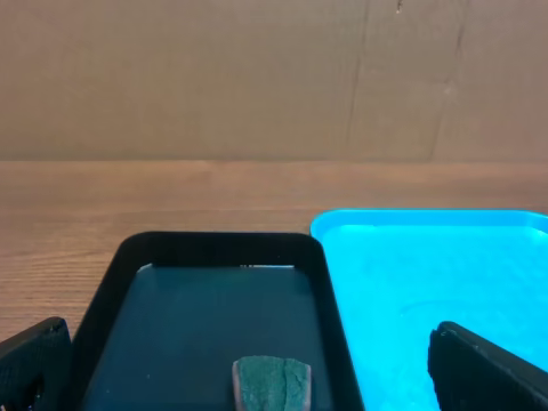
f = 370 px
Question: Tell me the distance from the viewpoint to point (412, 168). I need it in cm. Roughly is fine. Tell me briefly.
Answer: Along the camera's viewing axis, point (412, 168) is 61 centimetres out.

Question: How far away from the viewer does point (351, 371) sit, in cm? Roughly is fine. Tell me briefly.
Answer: The estimated depth of point (351, 371) from the camera is 23 centimetres.

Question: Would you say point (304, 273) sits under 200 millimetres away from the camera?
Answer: No

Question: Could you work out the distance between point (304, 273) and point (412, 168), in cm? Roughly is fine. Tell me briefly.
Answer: The distance of point (304, 273) from point (412, 168) is about 34 centimetres.

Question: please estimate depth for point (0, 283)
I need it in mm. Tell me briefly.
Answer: The range from the camera to point (0, 283) is 338 millimetres.

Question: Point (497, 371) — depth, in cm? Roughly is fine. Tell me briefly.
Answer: Along the camera's viewing axis, point (497, 371) is 7 centimetres out.

